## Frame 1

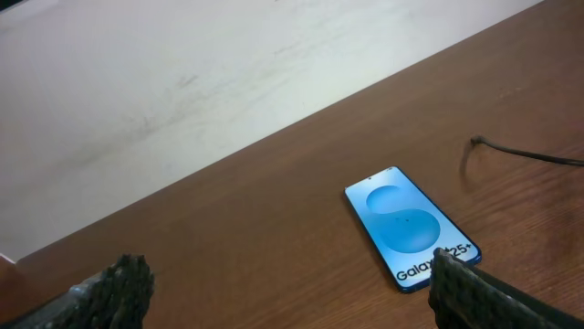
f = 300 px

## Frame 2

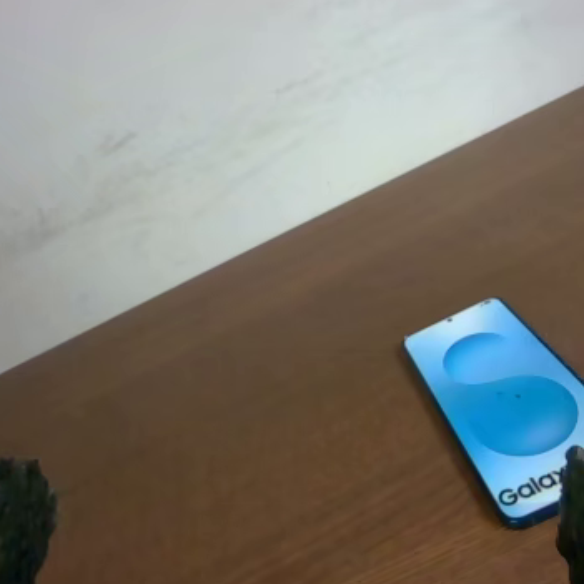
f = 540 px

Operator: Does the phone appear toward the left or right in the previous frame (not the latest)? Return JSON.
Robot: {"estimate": "right"}
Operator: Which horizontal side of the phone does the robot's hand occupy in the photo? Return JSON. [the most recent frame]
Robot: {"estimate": "left"}
